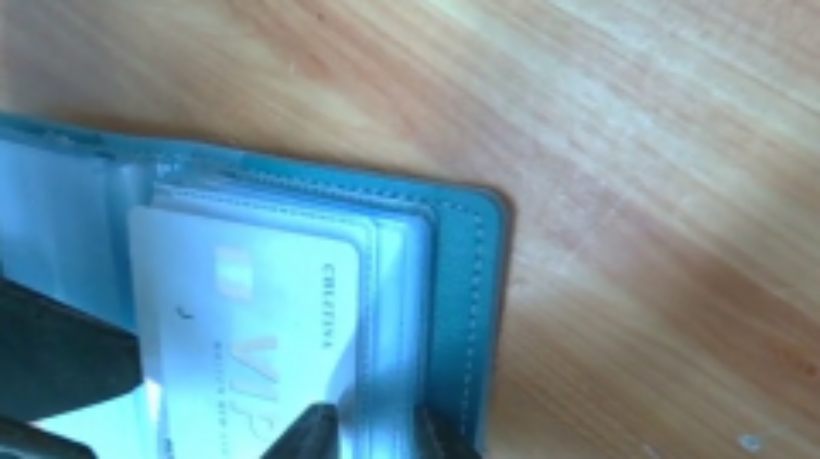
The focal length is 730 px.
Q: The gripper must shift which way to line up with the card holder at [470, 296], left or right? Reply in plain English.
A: Going by the photo, right.
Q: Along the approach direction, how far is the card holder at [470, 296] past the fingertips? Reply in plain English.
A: Still 10 mm.
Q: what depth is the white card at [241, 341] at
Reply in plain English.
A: It's 160 mm away.
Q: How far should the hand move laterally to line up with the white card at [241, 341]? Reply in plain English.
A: Looks like 26 mm left.
